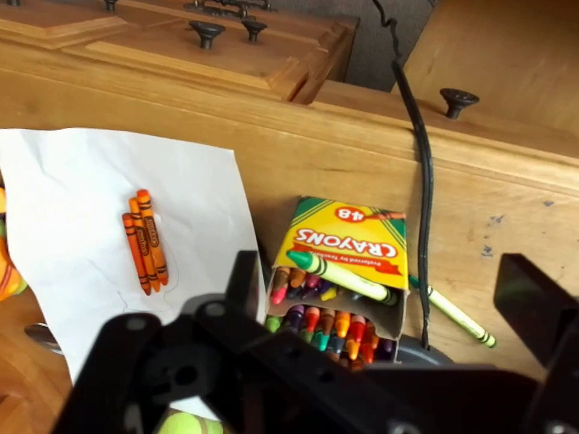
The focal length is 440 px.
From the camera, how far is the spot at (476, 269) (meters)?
0.317
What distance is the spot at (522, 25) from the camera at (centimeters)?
54.1
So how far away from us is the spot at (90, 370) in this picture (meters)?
0.092
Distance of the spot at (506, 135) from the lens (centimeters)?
33.0
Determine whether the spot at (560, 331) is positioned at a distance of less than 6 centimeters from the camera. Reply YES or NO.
NO
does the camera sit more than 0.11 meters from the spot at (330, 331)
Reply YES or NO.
YES
